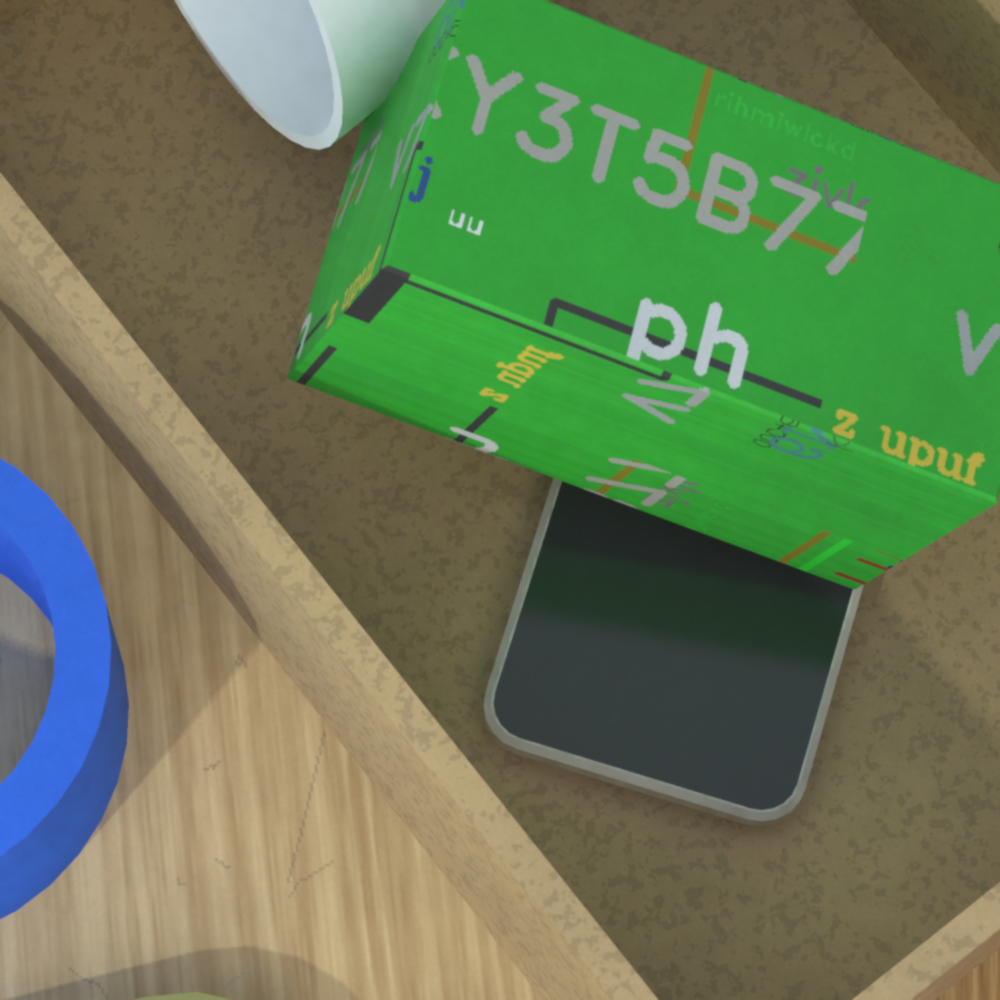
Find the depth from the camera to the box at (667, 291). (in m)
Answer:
0.652
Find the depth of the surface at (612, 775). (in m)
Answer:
0.716
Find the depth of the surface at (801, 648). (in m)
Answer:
0.724
